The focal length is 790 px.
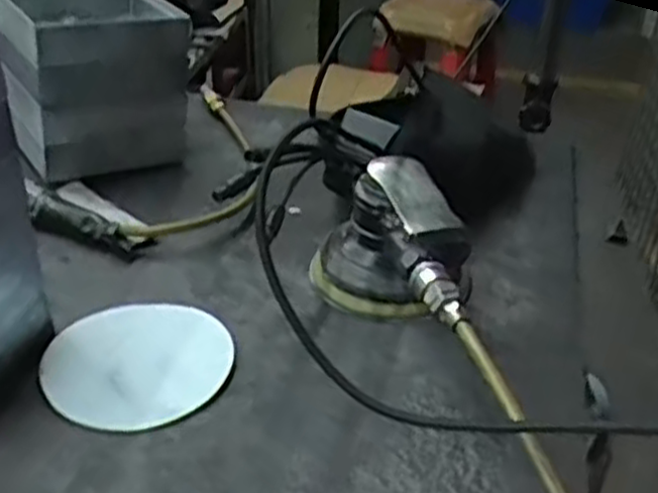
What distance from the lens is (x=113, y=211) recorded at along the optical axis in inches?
25.60

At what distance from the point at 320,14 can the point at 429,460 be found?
250.9cm

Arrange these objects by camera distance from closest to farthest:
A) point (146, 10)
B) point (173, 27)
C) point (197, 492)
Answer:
point (197, 492) → point (173, 27) → point (146, 10)

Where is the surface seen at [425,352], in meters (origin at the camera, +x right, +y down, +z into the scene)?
(0.062, 0.069, 0.514)

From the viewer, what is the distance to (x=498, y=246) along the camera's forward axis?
2.193ft

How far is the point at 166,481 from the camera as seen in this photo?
16.77 inches

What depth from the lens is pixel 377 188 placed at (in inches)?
21.35

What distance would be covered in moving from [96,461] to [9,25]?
0.413m

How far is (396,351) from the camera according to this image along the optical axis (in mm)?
525

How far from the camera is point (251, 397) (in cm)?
48.1

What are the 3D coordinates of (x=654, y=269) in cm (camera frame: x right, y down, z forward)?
(85.6, 6.1, 209.9)

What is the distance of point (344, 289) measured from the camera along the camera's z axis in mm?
562

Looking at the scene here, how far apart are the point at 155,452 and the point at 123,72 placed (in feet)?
1.161

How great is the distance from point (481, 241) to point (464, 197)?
13.2 centimetres

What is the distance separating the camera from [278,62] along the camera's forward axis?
2622 mm

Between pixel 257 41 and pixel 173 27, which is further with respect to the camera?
pixel 257 41

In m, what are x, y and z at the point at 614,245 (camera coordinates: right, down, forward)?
(0.896, -0.003, 2.503)

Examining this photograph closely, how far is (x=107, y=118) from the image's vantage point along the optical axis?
2.225 ft

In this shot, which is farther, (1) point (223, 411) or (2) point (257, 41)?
(2) point (257, 41)

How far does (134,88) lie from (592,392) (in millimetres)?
795

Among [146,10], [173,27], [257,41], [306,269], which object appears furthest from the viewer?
[257,41]

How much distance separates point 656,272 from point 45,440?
1926mm

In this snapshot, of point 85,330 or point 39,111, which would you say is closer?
point 85,330
